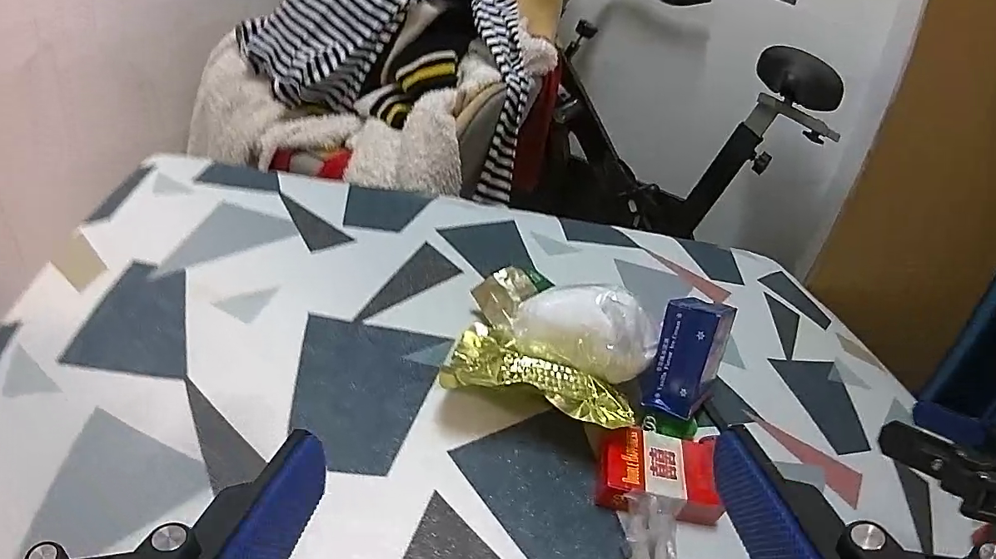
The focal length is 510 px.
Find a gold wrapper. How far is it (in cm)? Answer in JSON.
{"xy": [484, 359], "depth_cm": 35.8}
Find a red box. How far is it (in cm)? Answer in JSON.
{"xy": [641, 461], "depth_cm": 31.2}
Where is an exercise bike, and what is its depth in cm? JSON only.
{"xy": [595, 186], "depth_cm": 114.2}
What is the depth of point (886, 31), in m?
0.917
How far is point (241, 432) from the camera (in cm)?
27.4
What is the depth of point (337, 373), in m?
0.342
